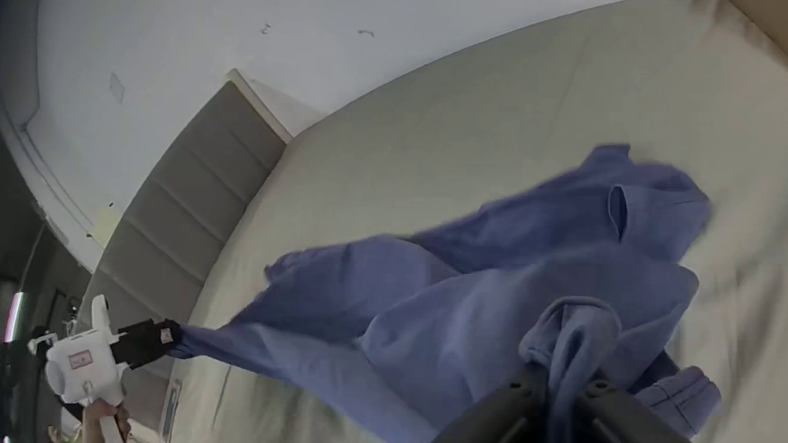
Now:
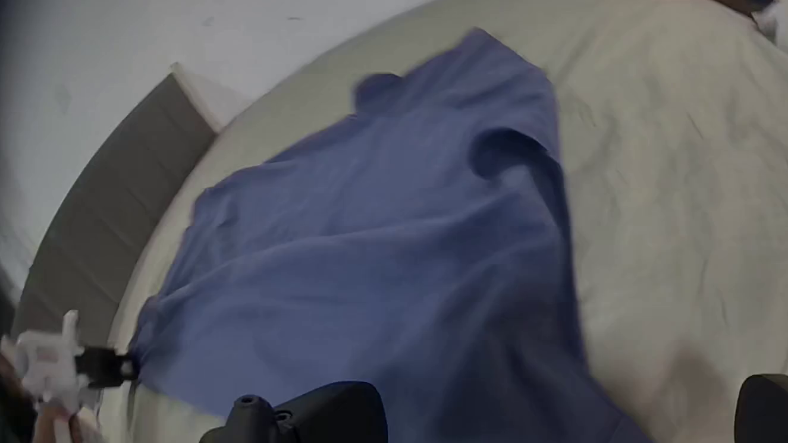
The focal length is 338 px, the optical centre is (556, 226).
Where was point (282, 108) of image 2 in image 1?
[359, 172]
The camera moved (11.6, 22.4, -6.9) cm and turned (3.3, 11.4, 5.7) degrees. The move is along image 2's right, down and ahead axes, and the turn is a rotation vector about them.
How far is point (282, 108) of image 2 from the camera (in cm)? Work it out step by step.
In image 1: (359, 172)
Lens distortion: too large to triangulate
Depth by eye ≈ 53.8 cm
